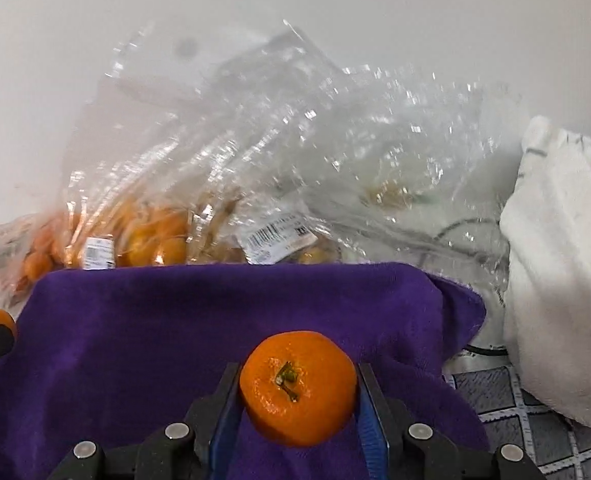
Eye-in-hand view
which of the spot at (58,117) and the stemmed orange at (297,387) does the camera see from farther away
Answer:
The spot at (58,117)
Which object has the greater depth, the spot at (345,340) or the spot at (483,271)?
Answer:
The spot at (483,271)
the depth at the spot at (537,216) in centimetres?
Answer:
Around 16.4 cm
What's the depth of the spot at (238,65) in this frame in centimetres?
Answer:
Around 25.1 cm
